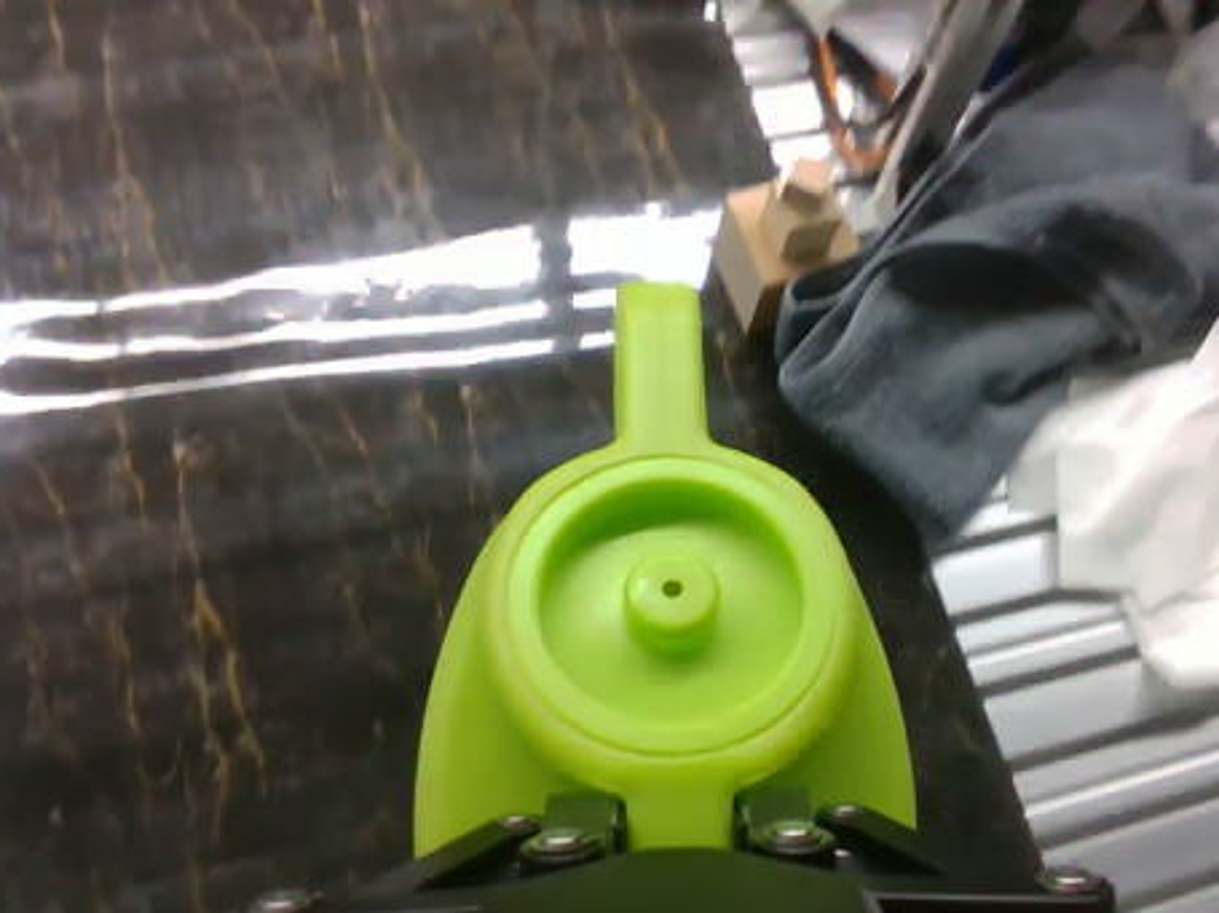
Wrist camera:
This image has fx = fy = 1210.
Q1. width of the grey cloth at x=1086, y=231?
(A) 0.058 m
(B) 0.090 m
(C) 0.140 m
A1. C

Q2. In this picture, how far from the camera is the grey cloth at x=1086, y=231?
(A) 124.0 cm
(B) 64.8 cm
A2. B

